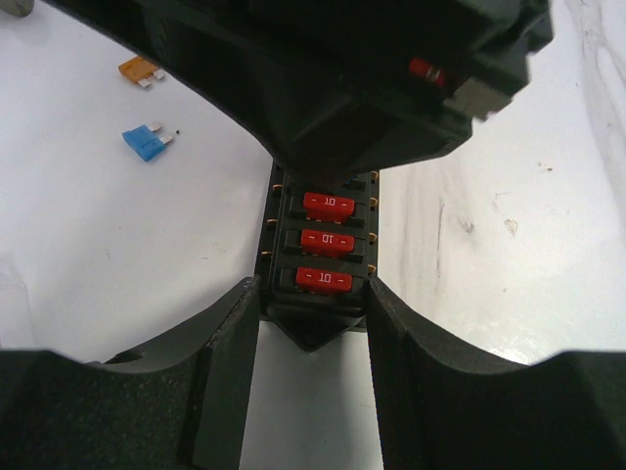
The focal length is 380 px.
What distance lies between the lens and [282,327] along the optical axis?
15.3cm

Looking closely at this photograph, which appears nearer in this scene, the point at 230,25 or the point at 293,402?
the point at 230,25

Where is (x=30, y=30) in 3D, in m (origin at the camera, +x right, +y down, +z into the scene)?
(-0.159, -0.116, 0.214)

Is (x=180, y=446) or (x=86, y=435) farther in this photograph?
(x=180, y=446)

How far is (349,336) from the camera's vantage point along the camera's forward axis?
0.160 meters

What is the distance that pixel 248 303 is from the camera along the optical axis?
116 millimetres

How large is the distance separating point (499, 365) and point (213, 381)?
0.054 metres

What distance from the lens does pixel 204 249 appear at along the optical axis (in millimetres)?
170

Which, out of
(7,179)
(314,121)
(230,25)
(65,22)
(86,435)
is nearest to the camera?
(86,435)

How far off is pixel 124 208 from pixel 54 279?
0.135ft

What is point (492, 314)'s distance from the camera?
0.561 feet

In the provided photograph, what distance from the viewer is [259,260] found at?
156 millimetres

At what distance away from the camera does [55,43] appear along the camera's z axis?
21.2 centimetres

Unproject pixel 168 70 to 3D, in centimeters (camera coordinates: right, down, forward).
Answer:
(-2.9, -3.4, 7.8)

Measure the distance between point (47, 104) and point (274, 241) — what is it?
0.470 ft

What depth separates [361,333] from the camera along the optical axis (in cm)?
16.1

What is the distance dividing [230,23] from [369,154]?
0.057m

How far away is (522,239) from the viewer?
18.9 centimetres

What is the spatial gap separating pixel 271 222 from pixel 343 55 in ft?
0.336

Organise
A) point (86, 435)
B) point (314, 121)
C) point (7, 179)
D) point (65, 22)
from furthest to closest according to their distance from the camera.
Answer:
point (65, 22)
point (7, 179)
point (314, 121)
point (86, 435)

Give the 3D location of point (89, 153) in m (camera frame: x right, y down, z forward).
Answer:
(-0.109, -0.041, 0.185)

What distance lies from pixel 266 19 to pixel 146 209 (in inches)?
5.33

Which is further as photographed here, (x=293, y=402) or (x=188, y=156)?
(x=188, y=156)
